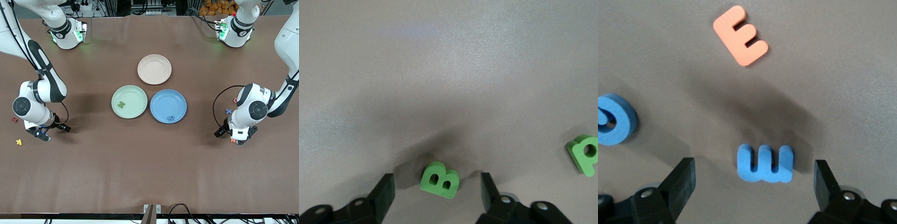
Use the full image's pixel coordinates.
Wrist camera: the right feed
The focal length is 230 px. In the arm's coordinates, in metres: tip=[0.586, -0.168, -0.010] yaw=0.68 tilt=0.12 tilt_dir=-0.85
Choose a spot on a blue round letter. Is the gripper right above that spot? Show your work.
Blue round letter: at (608, 120)
Going straight down, the gripper lands at: (754, 172)
Offset right in the picture ≈ -0.092 m
Offset up in the picture ≈ 0.046 m
Picture right, in the arm's axes = (cos(yaw), sin(yaw)) = (cos(0.68), sin(0.68)) = (0.778, 0.629)
Picture up, in the arm's axes = (-sin(yaw), cos(yaw)) = (-0.629, 0.778)
Move = offset right × picture right + offset up × picture up = -0.092 × (0.778, 0.629) + 0.046 × (-0.629, 0.778) = (-0.101, -0.022) m
New position = tip + move = (0.586, -0.168) + (-0.101, -0.022) = (0.485, -0.190) m
Distance to move = √((-0.101)² + (-0.022)²) = 0.103 m
Lined up (within 0.02 m)? 0.103 ≥ 0.02, so no
